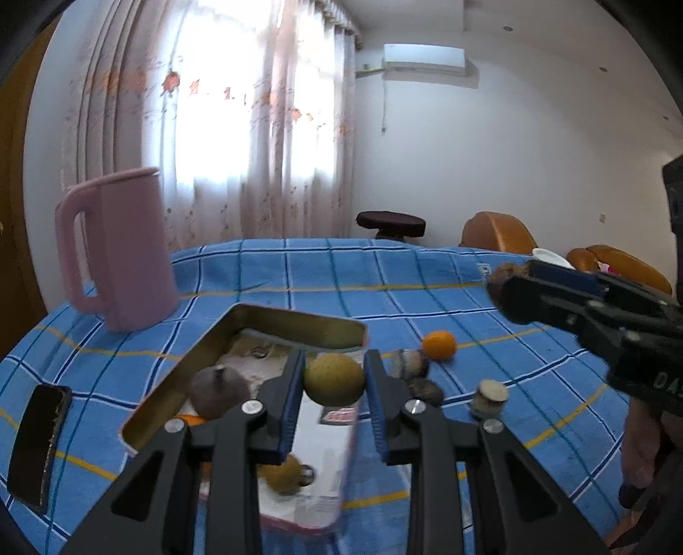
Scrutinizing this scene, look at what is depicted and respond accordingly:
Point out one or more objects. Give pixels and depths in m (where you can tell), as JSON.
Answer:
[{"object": "open metal tin", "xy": [295, 327], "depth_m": 0.278}, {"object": "grey-brown fruit", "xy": [219, 391], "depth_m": 0.162}, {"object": "small jar", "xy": [491, 397], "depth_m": 0.185}, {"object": "blue checked cloth", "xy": [384, 278], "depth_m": 0.435}, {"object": "orange fruit", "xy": [190, 421]}, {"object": "yellow-green round fruit", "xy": [334, 379], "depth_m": 0.104}]

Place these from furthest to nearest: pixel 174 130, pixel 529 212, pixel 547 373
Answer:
pixel 529 212, pixel 174 130, pixel 547 373

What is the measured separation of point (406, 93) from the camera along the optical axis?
77.46 inches

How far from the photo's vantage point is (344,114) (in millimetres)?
1998

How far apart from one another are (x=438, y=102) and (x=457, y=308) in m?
2.539

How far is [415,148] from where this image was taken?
219.2 cm

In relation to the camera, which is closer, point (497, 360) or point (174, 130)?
point (497, 360)

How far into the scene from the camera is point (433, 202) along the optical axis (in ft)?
7.657

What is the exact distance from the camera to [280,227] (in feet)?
5.186

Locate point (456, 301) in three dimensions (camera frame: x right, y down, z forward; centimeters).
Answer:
(20.4, 1.6, 40.3)

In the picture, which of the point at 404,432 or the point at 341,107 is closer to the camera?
the point at 404,432

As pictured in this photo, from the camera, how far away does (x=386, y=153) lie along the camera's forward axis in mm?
2305

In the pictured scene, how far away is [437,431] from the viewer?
65mm

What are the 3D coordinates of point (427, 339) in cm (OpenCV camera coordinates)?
(10.7, 5.4, 28.2)

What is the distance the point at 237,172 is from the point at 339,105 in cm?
132.1

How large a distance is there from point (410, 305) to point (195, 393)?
31.8 centimetres

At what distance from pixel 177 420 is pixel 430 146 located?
271.1 centimetres

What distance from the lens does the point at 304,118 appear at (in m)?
1.546
